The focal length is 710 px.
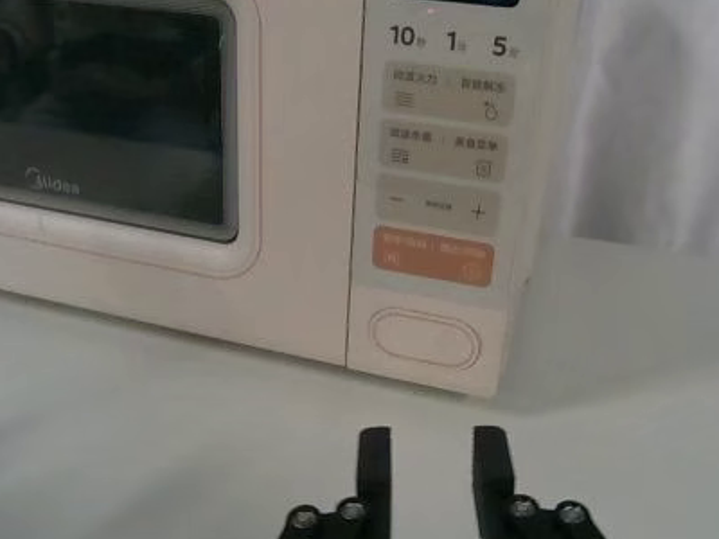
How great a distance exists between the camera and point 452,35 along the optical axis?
29.1 cm

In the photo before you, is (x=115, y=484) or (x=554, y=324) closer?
(x=115, y=484)

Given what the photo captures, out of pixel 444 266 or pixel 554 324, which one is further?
pixel 554 324

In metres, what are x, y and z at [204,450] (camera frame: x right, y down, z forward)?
(-0.073, 0.084, 0.344)

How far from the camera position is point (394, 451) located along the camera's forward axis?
0.348m

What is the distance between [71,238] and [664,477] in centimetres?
33.7

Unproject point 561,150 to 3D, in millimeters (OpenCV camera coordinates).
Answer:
(187, -110, 638)

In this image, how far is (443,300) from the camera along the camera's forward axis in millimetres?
348

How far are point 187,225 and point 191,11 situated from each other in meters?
0.114

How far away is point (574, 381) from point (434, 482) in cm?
12.1

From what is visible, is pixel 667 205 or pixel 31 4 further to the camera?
pixel 667 205

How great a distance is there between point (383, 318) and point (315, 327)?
1.57 inches

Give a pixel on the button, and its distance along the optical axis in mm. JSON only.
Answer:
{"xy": [426, 336], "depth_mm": 359}

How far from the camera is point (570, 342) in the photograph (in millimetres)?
443

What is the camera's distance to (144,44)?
34.4cm

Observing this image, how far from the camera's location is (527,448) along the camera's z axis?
13.98 inches

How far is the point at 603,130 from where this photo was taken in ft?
2.032

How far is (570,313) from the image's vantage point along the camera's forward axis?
0.475 metres
